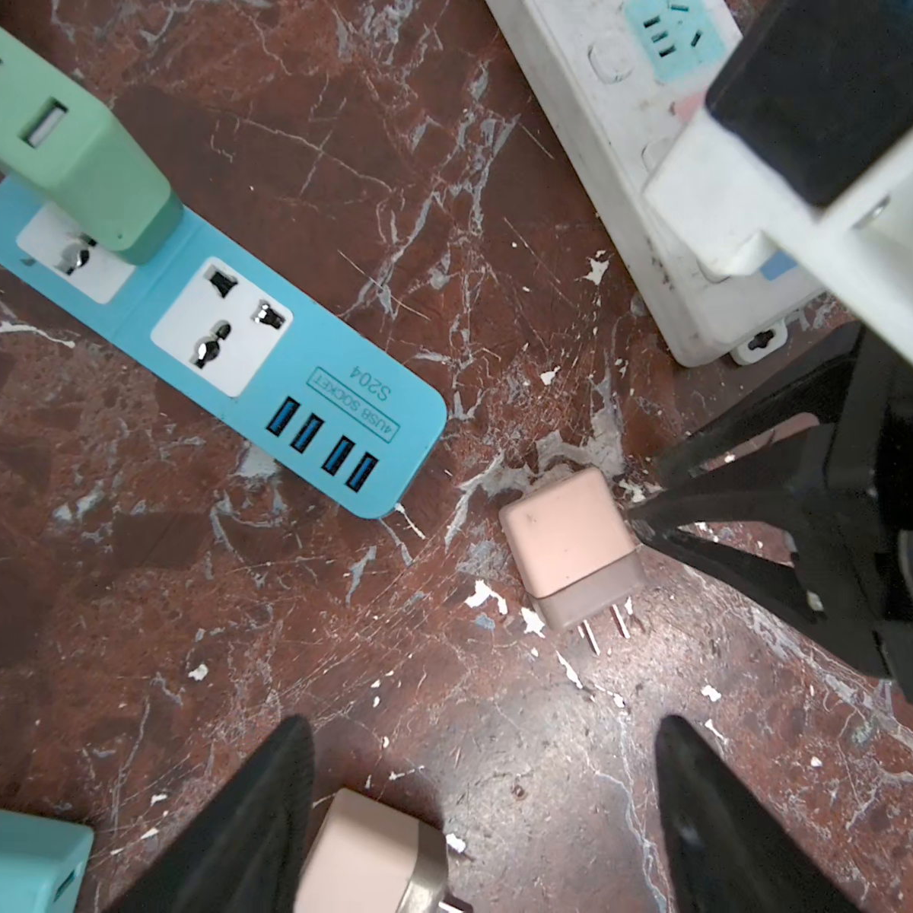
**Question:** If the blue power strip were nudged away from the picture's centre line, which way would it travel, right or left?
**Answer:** left

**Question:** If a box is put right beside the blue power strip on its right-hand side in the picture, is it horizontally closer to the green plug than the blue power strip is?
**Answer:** no

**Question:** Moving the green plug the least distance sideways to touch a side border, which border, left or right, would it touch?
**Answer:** left

